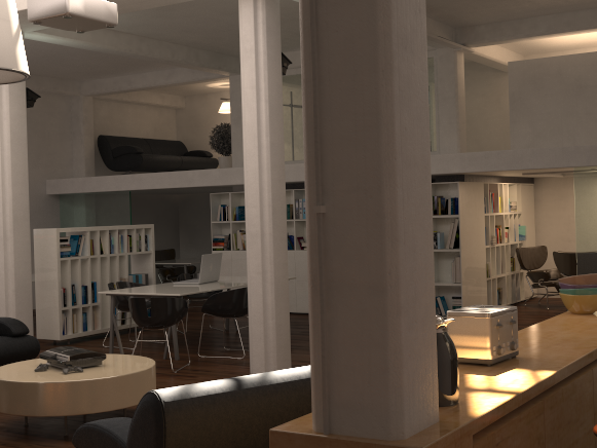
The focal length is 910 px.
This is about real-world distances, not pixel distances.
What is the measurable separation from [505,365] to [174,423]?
1838 mm

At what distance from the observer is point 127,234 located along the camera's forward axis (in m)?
16.2

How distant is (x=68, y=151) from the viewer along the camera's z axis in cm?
2183

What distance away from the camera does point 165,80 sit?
66.9 ft

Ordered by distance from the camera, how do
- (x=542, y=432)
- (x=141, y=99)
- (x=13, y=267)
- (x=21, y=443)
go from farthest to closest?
(x=141, y=99) → (x=13, y=267) → (x=21, y=443) → (x=542, y=432)

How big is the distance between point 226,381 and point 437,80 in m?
12.8

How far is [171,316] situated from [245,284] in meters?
2.38

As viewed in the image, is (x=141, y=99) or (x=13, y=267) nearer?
(x=13, y=267)

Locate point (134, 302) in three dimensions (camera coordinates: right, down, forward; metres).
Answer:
(-2.16, 1.03, 11.97)

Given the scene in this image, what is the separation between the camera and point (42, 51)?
17690 mm

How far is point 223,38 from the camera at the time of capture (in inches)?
667

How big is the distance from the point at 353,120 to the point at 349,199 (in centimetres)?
31

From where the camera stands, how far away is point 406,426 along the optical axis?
3530 millimetres

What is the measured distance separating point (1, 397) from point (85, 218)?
42.3ft

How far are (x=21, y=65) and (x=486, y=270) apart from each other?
410 inches

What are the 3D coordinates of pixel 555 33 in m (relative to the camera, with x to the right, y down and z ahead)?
(4.46, -3.31, 15.82)

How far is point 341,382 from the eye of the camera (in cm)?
361

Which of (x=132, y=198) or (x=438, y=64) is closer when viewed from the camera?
(x=438, y=64)

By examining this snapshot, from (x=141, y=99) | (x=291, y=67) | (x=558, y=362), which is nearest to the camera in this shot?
(x=558, y=362)

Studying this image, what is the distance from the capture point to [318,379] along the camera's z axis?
3.67 metres

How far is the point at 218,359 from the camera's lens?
1293 cm

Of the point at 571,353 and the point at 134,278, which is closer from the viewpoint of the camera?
the point at 571,353

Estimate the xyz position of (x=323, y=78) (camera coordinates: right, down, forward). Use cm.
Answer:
(10, -58, 362)
